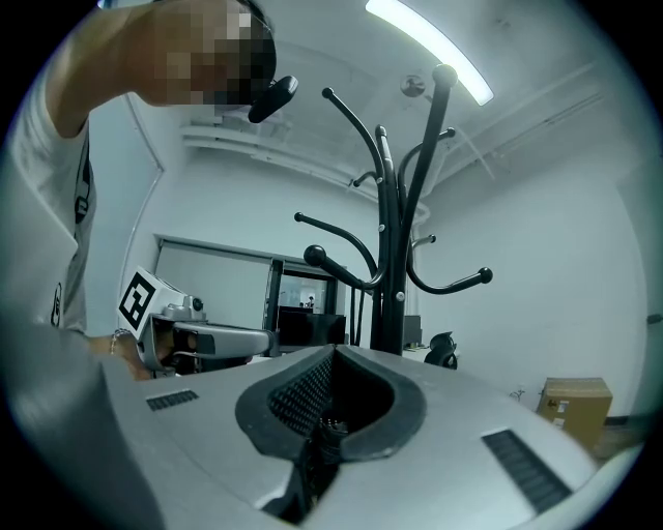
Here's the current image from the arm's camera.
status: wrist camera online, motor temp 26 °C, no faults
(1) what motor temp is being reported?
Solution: The motor temp is reported as 26 °C.
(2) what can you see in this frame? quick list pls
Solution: A person holding a gripper device with a black-and-white marker, a black coat rack, a cardboard box, a ceiling light and white walls.
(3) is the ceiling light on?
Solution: Yes, it's on.
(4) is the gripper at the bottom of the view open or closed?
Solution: I can't tell for sure, as its fingers aren't clearly visible in this view.
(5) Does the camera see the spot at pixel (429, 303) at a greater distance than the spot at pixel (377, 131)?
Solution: Yes
